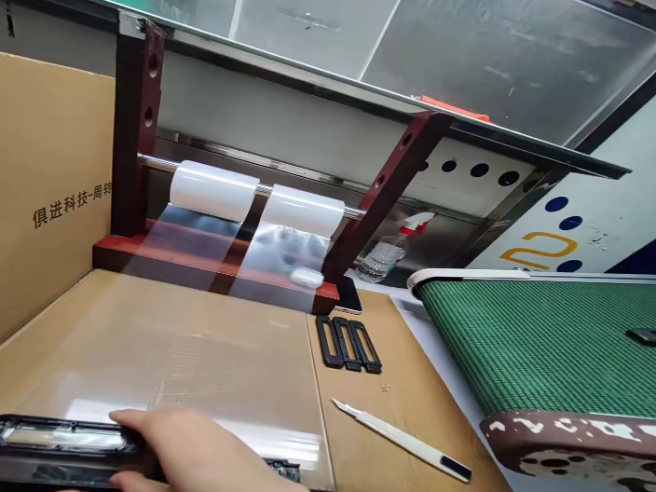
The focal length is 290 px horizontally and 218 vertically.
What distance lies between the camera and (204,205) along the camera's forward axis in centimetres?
40.6

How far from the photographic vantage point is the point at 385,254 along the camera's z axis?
0.700m

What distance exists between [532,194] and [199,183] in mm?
650

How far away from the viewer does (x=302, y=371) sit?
359 mm

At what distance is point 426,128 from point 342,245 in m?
0.229

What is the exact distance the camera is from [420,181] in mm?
668

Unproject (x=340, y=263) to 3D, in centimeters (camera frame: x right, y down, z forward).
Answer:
(1.9, 4.1, 50.7)

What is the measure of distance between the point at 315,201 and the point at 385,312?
1.105 feet

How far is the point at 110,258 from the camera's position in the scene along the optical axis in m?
0.405

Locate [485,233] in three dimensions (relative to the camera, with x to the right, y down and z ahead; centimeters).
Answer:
(34.1, -3.1, 73.2)

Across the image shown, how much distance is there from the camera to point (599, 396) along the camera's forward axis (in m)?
0.341

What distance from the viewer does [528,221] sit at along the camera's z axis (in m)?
0.773

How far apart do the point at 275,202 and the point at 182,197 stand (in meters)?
0.133

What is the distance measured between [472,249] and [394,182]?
1.404 feet

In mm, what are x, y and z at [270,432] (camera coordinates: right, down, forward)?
(-55, 242, 256)

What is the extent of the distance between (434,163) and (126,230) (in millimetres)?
608

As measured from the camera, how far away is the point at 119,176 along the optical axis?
37.4 cm

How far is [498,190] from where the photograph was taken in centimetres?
70.7
